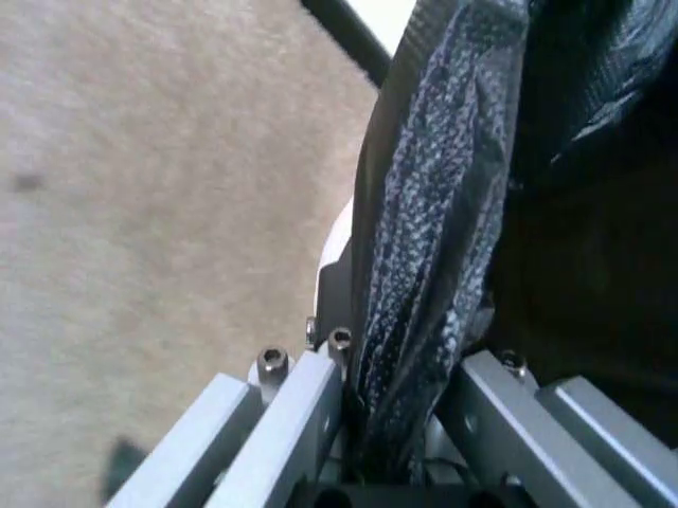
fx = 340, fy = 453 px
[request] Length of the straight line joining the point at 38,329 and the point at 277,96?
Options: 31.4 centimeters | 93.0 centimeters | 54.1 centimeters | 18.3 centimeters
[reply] 31.4 centimeters
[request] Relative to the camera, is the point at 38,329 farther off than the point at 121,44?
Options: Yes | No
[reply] No
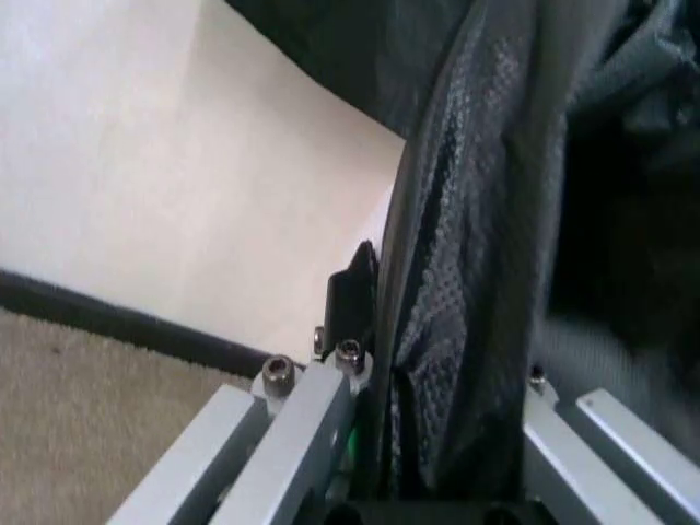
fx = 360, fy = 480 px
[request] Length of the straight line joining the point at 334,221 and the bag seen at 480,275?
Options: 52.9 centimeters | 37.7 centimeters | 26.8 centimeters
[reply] 37.7 centimeters
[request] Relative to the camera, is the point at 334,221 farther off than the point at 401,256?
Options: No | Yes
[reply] Yes
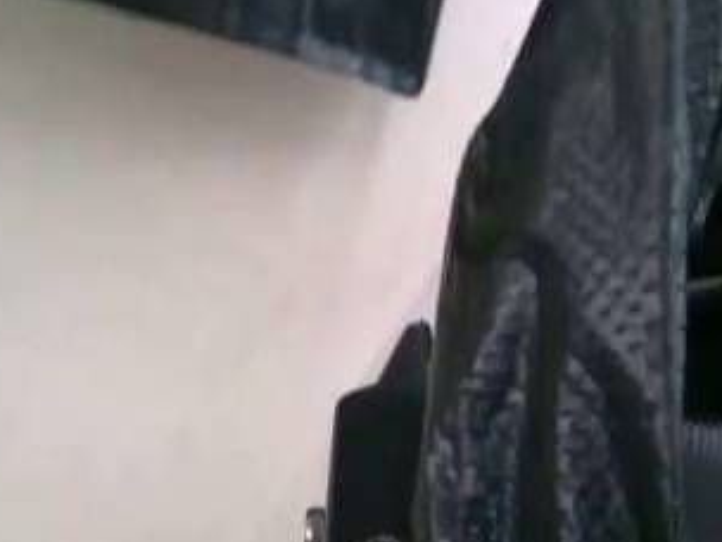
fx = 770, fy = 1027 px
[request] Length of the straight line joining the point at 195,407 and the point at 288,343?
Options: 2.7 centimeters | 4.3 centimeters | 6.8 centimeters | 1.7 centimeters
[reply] 6.8 centimeters
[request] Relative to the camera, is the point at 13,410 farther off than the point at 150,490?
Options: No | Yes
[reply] No
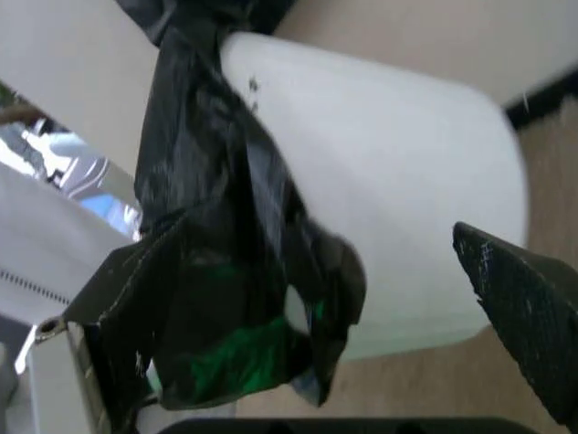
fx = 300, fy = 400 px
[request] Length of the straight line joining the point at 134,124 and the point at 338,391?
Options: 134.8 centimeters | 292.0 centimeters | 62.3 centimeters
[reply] 62.3 centimeters
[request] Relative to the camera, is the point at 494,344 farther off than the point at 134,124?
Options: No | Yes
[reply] No
